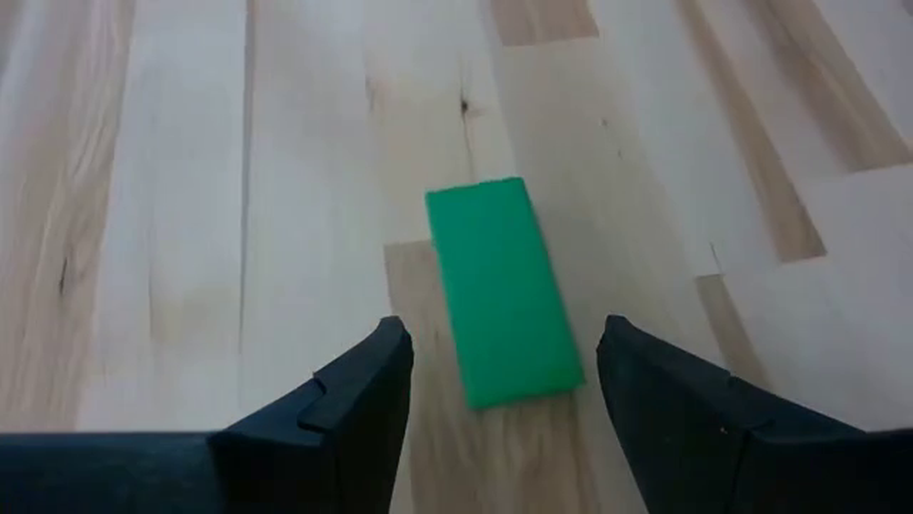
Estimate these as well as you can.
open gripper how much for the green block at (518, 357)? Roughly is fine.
Close to 29 mm.
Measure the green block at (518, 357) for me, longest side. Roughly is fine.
I'd put the green block at (518, 357) at 60 mm.
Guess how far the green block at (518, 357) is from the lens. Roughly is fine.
It's 115 mm away.
